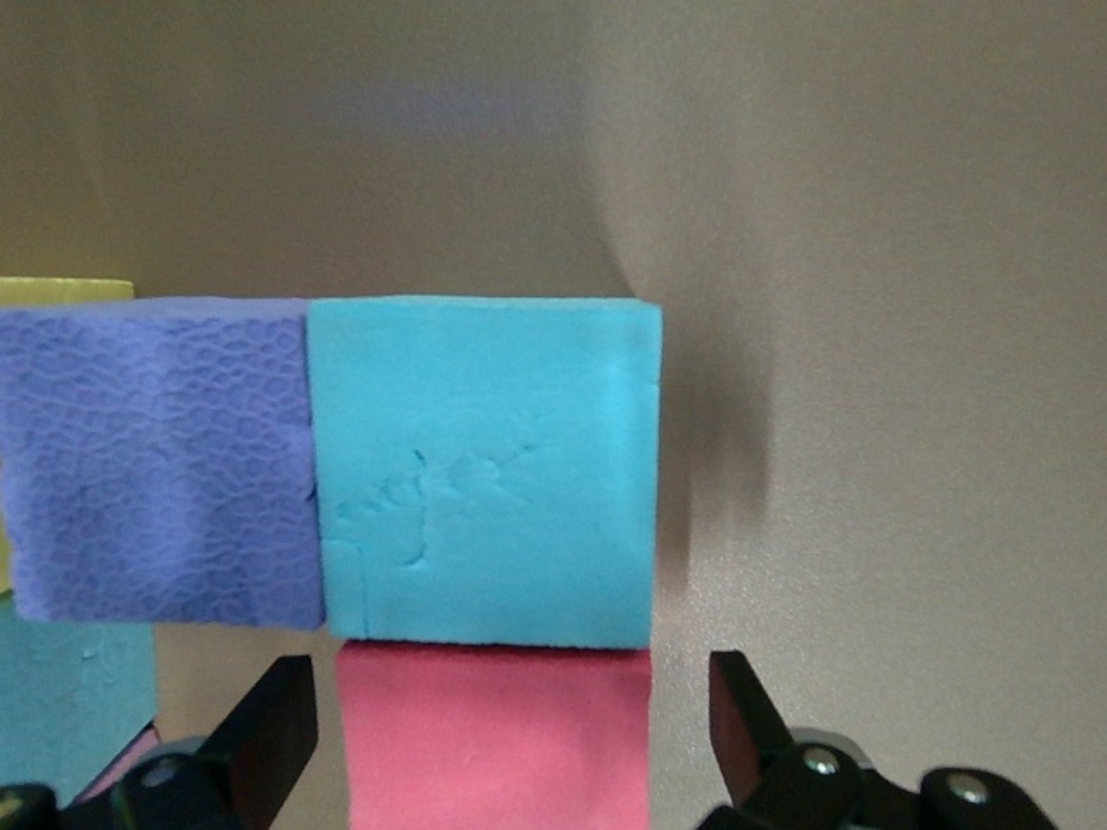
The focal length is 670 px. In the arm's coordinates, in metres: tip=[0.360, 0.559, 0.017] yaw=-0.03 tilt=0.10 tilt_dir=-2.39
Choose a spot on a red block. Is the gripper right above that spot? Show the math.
Red block: pixel (493, 737)
Spot straight below the gripper: (513, 661)
Error right in the image ≈ 0.002 m
Error up in the image ≈ 0.007 m, ignoring height (the point only appears below the landing spot because of the viewpoint)
Image right, in the arm's axes = (cos(yaw), sin(yaw)) = (cos(-0.03), sin(-0.03)) = (1.000, -0.030)
Image up, in the arm's axes = (-sin(yaw), cos(yaw)) = (0.030, 1.000)
Move = error right · image right + error up · image up = 0.002 · (1.000, -0.030) + 0.007 · (0.030, 1.000) = (0.002, 0.007) m
Target = tip + move = (0.360, 0.559) + (0.002, 0.007) = (0.362, 0.566) m
Distance to move = √(0.002² + 0.007²) = 0.007 m
Lined up (within 0.02 m)? 0.007 < 0.02, so yes
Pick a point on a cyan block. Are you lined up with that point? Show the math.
Cyan block: pixel (483, 466)
Spot straight below the gripper: (513, 661)
Error right in the image ≈ 0.001 m
Error up in the image ≈ 0.059 m
Image right, in the arm's axes = (cos(yaw), sin(yaw)) = (cos(-0.03), sin(-0.03)) = (1.000, -0.030)
Image up, in the arm's axes = (-sin(yaw), cos(yaw)) = (0.030, 1.000)
Move = error right · image right + error up · image up = 0.001 · (1.000, -0.030) + 0.059 · (0.030, 1.000) = (0.003, 0.059) m
Target = tip + move = (0.360, 0.559) + (0.003, 0.059) = (0.363, 0.618) m
Distance to move = √(0.003² + 0.059²) = 0.059 m
Lined up (within 0.02 m)? 0.059 ≥ 0.02, so no
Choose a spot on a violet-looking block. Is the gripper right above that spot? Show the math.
Violet-looking block: pixel (166, 459)
Spot straight below the gripper: (513, 661)
Error right in the image ≈ -0.054 m
Error up in the image ≈ 0.060 m
Image right, in the arm's axes = (cos(yaw), sin(yaw)) = (cos(-0.03), sin(-0.03)) = (1.000, -0.030)
Image up, in the arm's axes = (-sin(yaw), cos(yaw)) = (0.030, 1.000)
Move = error right · image right + error up · image up = -0.054 · (1.000, -0.030) + 0.060 · (0.030, 1.000) = (-0.052, 0.062) m
Target = tip + move = (0.360, 0.559) + (-0.052, 0.062) = (0.308, 0.621) m
Distance to move = √((-0.052)² + 0.062²) = 0.081 m
Lined up (within 0.02 m)? 0.081 ≥ 0.02, so no
